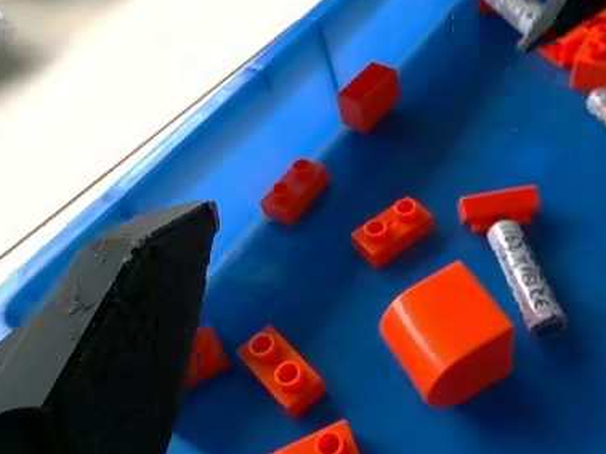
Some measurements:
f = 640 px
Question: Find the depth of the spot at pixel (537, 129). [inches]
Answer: 10.7 in

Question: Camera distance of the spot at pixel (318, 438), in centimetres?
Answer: 19.4 cm

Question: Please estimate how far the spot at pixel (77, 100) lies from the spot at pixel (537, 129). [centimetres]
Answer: 24.9 cm

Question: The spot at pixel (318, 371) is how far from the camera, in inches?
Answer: 8.8 in

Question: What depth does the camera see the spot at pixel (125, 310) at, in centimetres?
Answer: 7.2 cm

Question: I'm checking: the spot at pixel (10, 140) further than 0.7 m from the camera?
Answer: no

